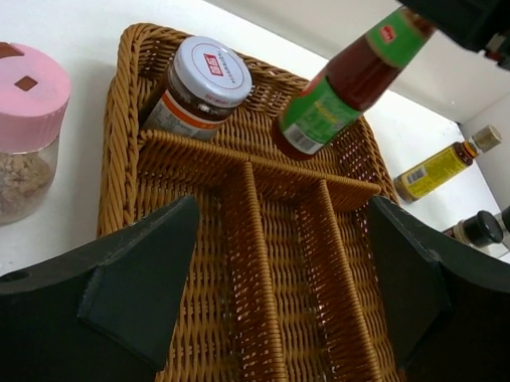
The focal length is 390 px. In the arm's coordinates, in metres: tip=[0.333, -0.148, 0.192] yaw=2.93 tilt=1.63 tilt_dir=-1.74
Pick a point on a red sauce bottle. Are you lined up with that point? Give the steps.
Red sauce bottle: at (341, 90)
Going straight down, the gripper lands at: (126, 334)
Offset right in the image ≈ 0.074 m
Offset up in the image ≈ 0.161 m
Image right, in the arm's axes = (cos(yaw), sin(yaw)) = (cos(2.93), sin(2.93)) = (-0.978, 0.210)
Image up, in the arm's axes = (-sin(yaw), cos(yaw)) = (-0.210, -0.978)
Move = offset right * image right + offset up * image up = 0.074 * (-0.978, 0.210) + 0.161 * (-0.210, -0.978) = (-0.106, -0.142) m
New position = tip + move = (0.333, -0.148) + (-0.106, -0.142) = (0.227, -0.290) m
Length of the move = sqrt((-0.106)^2 + (-0.142)^2) = 0.177 m
Lined up (within 0.02 m)? 0.177 >= 0.02, so no
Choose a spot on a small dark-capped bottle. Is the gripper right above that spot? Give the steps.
Small dark-capped bottle: at (477, 229)
Going straight down, the gripper lands at: (126, 334)
Offset right in the image ≈ 0.325 m
Offset up in the image ≈ 0.158 m
Image right, in the arm's axes = (cos(yaw), sin(yaw)) = (cos(2.93), sin(2.93)) = (-0.978, 0.210)
Image up, in the arm's axes = (-sin(yaw), cos(yaw)) = (-0.210, -0.978)
Move = offset right * image right + offset up * image up = 0.325 * (-0.978, 0.210) + 0.158 * (-0.210, -0.978) = (-0.351, -0.086) m
New position = tip + move = (0.333, -0.148) + (-0.351, -0.086) = (-0.018, -0.234) m
Length of the move = sqrt((-0.351)^2 + (-0.086)^2) = 0.361 m
Lined up (within 0.02 m)? 0.361 >= 0.02, so no
